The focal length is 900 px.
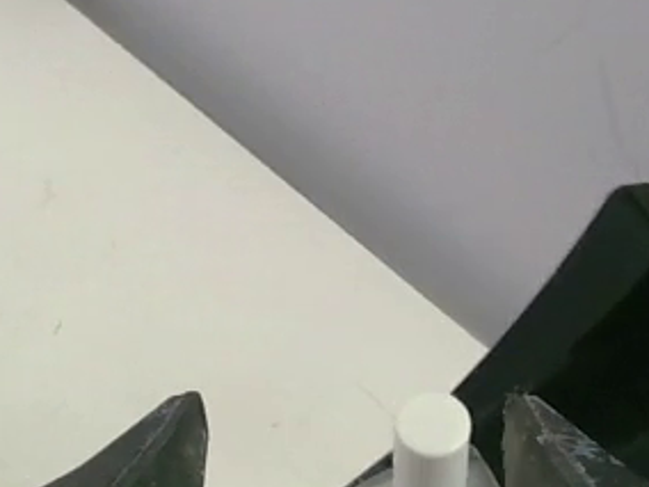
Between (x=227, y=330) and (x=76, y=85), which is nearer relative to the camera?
(x=227, y=330)

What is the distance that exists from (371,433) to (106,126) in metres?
0.366

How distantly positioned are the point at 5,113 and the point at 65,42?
0.123 metres

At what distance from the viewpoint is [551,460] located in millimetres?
109

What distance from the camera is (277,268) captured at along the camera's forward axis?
79.1cm

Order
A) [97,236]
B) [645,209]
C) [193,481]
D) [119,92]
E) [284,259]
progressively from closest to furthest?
[193,481]
[645,209]
[97,236]
[284,259]
[119,92]

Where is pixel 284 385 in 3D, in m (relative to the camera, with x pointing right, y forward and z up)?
(-0.031, 0.709, -0.113)

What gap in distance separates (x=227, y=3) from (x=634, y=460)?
75.4 centimetres

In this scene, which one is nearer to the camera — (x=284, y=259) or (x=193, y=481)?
(x=193, y=481)

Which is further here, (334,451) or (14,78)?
(14,78)

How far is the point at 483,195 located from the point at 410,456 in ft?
2.135

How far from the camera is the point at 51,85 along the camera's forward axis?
2.742 ft

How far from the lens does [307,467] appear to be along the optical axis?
2.183ft

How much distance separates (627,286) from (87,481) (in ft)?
0.462

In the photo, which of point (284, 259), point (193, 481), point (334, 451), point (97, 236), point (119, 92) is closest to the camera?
point (193, 481)

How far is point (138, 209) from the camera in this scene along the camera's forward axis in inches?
30.54

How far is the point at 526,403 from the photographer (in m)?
0.135

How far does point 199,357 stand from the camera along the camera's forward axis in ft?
2.284

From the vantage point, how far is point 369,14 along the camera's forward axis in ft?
2.636

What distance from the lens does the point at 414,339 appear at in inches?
31.34

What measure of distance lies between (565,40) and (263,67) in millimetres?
302

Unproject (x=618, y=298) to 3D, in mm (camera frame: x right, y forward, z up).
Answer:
(68, 205, -13)

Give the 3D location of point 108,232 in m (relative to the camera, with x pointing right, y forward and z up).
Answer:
(-0.177, 0.748, 0.008)
